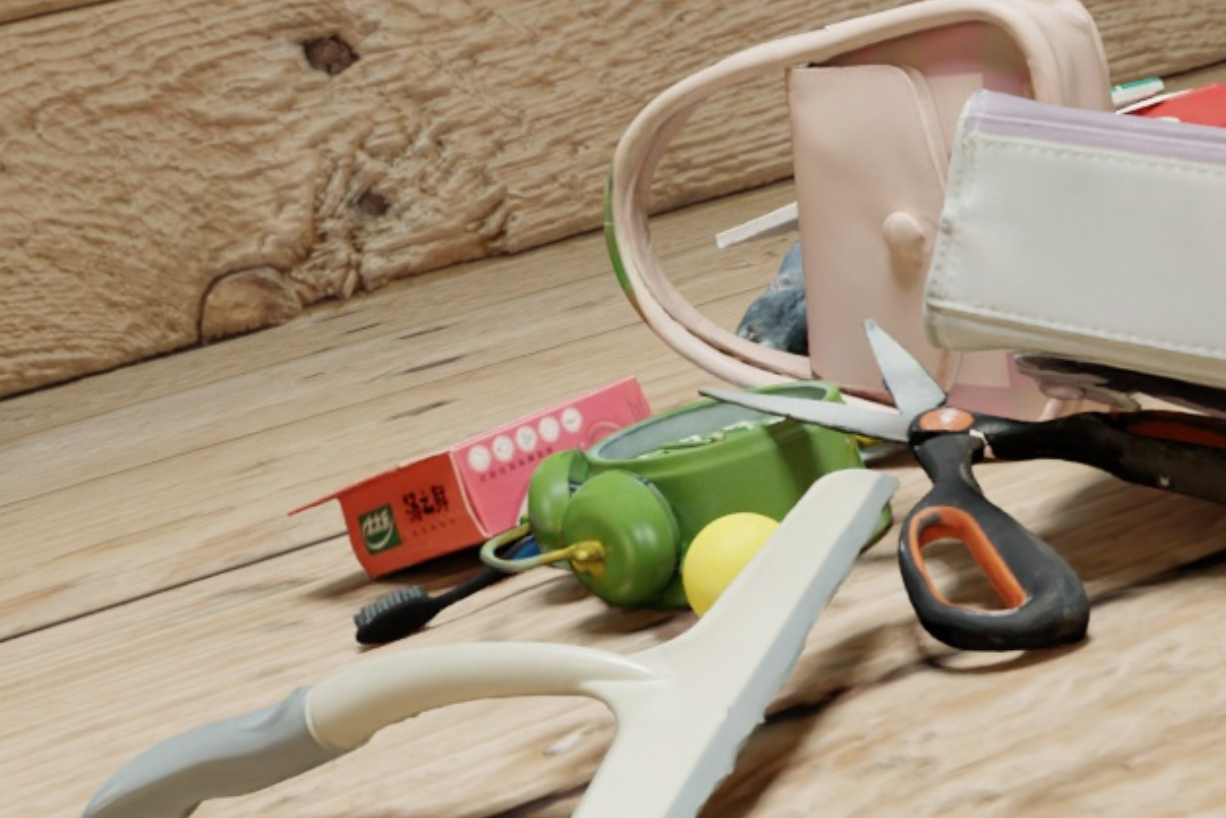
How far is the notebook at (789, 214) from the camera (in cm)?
97.1
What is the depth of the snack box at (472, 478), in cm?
80.9
